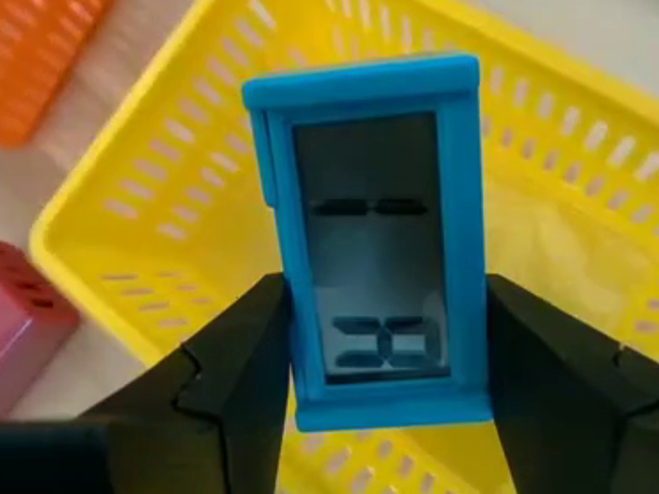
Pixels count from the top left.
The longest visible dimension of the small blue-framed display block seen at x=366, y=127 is 6.0 centimeters.
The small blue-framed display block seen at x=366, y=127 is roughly 3.2 centimeters across.
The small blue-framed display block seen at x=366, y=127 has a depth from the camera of 8.8 centimeters.
